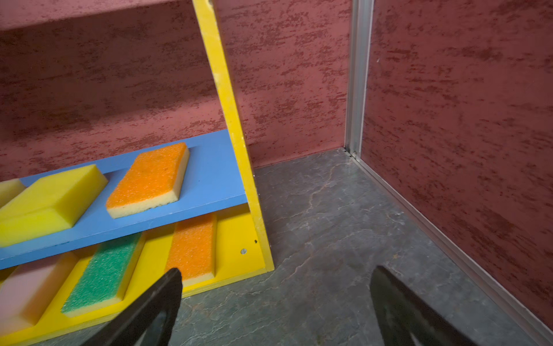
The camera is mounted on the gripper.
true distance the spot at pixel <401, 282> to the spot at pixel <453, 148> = 32.0 cm
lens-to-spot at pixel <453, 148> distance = 29.7 cm
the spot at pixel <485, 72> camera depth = 23.8 cm
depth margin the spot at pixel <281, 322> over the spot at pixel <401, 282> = 15.7 cm
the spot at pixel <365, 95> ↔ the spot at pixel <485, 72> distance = 25.3 cm
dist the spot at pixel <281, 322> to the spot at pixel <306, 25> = 49.7 cm
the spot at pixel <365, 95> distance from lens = 48.2 cm
